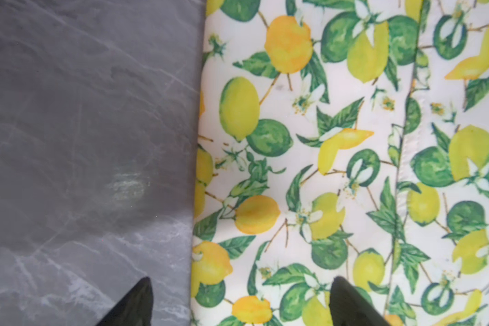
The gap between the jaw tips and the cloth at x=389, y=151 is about 10 centimetres.
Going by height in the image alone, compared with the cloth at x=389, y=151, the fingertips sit lower.
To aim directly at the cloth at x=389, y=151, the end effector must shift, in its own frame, up.
